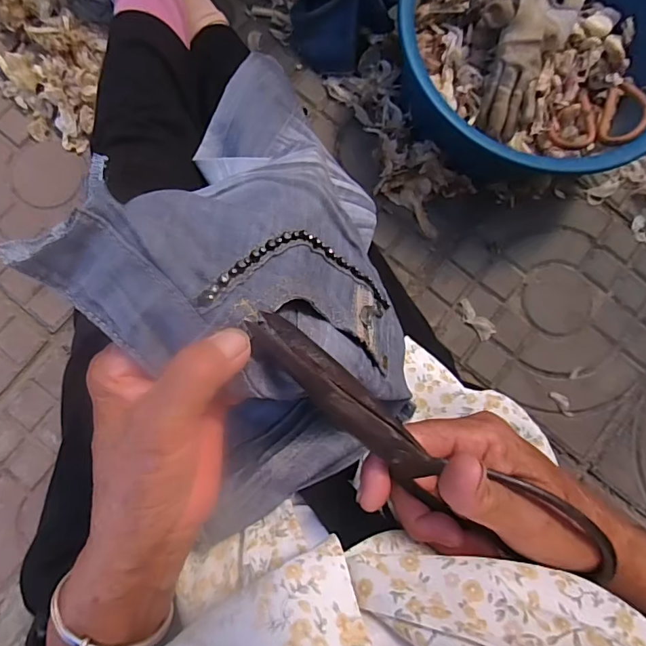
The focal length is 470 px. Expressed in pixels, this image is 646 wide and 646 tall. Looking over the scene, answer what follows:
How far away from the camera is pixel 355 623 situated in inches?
7.45

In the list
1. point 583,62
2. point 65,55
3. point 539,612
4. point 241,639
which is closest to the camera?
point 241,639

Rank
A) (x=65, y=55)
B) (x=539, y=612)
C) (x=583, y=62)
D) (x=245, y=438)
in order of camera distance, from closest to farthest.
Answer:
1. (x=539, y=612)
2. (x=245, y=438)
3. (x=65, y=55)
4. (x=583, y=62)

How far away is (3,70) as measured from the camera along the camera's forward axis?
1.822 ft

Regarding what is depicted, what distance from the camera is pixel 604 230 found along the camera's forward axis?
2.201 ft

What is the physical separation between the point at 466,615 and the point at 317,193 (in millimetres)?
222

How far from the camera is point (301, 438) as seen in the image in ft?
1.057

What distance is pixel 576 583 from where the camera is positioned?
21.8 cm

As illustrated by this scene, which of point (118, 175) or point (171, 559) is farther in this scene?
point (118, 175)

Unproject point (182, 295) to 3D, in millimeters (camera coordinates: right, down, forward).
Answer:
(-62, -12, 191)

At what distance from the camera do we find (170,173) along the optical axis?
42.3cm

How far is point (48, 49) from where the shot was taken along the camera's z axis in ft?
1.770

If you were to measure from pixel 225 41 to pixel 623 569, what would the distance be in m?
0.557

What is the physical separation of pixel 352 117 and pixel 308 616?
1.979 feet

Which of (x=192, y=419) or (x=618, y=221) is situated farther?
(x=618, y=221)

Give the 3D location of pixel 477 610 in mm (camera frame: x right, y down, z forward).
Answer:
(60, 117, 203)

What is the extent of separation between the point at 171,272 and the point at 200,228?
0.141ft

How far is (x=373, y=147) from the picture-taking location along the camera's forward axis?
0.638 m

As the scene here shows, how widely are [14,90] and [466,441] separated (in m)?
0.683

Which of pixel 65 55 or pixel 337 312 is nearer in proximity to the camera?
pixel 337 312

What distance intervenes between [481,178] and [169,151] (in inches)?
16.28

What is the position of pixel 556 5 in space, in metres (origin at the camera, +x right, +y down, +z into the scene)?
(0.273, -0.384, 0.599)

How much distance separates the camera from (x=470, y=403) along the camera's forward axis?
0.342m
